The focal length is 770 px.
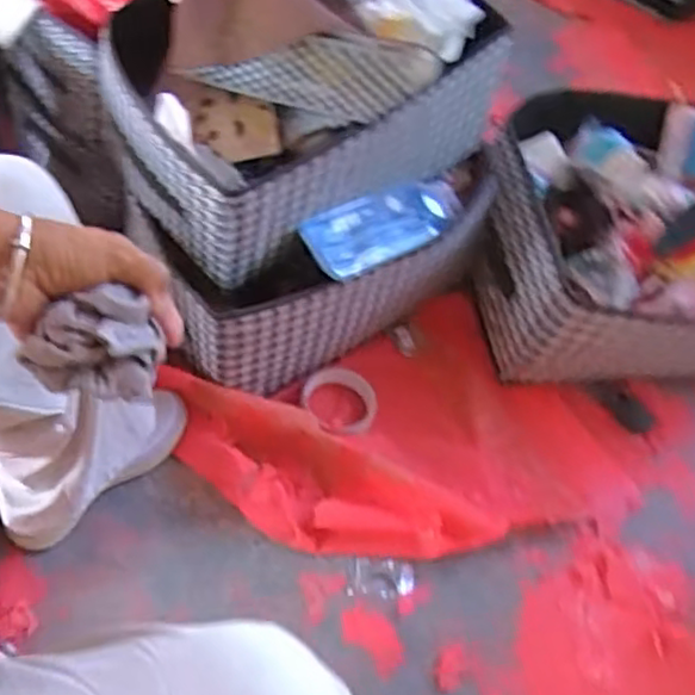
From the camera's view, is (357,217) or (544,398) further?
(544,398)

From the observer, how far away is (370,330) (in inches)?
38.20

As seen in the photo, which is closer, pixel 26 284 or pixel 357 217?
pixel 26 284

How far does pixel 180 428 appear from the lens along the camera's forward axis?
2.866 ft

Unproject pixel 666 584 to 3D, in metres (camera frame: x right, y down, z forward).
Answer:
(0.311, 0.231, 0.893)

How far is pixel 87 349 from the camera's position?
0.383 meters

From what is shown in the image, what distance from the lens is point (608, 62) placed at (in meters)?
1.495

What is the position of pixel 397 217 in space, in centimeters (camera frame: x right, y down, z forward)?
(5.2, -14.9, 87.8)

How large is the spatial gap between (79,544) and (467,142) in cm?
64.4

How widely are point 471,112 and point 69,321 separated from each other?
0.648m

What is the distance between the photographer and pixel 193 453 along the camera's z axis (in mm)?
883

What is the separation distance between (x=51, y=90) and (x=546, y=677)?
0.854 m

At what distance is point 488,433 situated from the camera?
968mm

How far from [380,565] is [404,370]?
0.806 feet

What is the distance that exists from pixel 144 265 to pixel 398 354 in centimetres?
62.9

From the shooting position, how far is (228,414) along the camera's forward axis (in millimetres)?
857

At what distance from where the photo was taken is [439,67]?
2.575ft

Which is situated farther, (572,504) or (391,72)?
(572,504)

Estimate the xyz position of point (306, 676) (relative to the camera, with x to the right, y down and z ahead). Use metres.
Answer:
(-0.021, 0.141, 0.360)

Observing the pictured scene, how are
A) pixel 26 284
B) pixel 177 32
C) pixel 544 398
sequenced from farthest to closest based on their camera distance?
1. pixel 544 398
2. pixel 177 32
3. pixel 26 284

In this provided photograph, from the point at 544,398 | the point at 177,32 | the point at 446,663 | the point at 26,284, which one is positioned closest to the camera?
the point at 26,284

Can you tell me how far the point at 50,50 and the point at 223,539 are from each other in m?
0.597

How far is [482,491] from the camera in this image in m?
0.908
